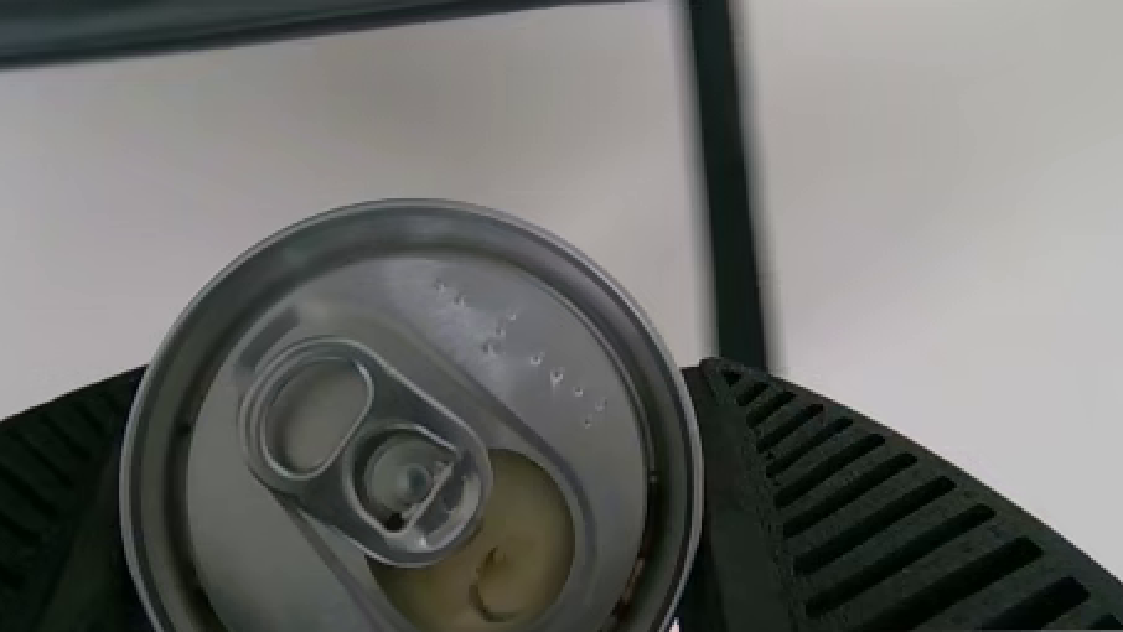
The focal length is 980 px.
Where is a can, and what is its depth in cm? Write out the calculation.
Location: (410, 462)
Opposite edges: (122, 493), (700, 493)
Span in pixels = 700 − 122 = 578 px
Actual span ≈ 5.4 cm
Depth = focal length × actual span / span in pixels = 980 × 5.4 / 578 = 9.2 cm
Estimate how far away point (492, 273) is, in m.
0.098
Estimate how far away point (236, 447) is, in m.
0.093
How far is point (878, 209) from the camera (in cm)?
29.4
